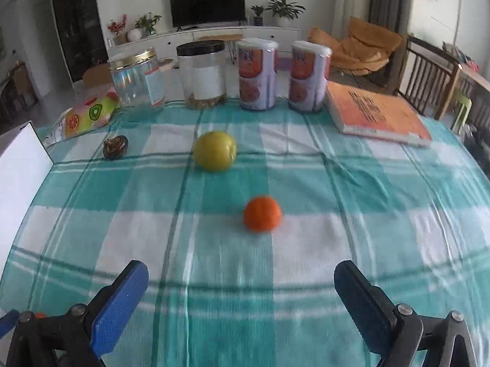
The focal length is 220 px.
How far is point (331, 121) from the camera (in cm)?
33.8
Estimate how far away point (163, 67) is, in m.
2.01
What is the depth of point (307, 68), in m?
0.29
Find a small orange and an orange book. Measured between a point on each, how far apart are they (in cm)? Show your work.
Small orange: at (262, 213), depth ≈ 19.7 cm
Orange book: at (377, 115), depth ≈ 31.5 cm
Gap across the image ≈ 27.3 cm
Depth gap = 31.5 - 19.7 = 11.8 cm
Straight-line distance = √(gap across the image² + depth gap²) = √(27.3² + 11.8²) = 29.7 cm
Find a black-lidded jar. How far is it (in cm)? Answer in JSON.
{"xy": [203, 74], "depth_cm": 31.8}
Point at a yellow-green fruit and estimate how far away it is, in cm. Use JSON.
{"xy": [215, 151], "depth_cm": 23.7}
